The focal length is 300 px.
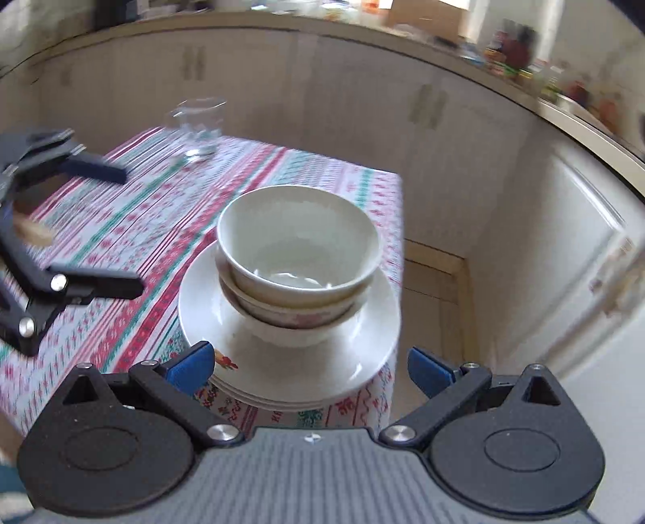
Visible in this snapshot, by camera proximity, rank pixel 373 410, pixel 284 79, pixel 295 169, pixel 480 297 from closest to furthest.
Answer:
1. pixel 373 410
2. pixel 295 169
3. pixel 284 79
4. pixel 480 297

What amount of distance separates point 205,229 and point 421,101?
2.718 feet

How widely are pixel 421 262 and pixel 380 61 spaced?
2.700 feet

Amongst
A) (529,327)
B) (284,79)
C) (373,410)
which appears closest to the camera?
(373,410)

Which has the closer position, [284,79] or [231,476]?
[231,476]

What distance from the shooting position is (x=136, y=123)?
3.423 ft

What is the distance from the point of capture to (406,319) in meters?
1.032

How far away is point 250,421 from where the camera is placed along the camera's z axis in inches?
8.19

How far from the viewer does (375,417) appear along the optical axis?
0.224m

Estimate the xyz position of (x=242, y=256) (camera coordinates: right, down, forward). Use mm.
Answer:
(-51, -15, 215)

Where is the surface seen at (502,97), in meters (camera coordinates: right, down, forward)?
(0.610, -0.581, 0.692)

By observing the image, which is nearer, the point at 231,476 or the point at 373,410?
the point at 231,476

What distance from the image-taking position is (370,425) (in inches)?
8.59

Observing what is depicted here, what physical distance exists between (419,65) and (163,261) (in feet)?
2.972

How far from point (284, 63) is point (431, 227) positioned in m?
0.816

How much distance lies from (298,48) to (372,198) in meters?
0.696

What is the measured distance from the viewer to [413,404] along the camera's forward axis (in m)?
0.813

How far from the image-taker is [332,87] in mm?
840

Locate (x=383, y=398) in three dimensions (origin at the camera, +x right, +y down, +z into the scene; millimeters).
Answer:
(61, 103, 237)

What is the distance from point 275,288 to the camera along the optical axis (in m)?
0.163

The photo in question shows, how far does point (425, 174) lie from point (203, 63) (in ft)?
2.970

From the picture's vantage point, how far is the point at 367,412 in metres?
0.226
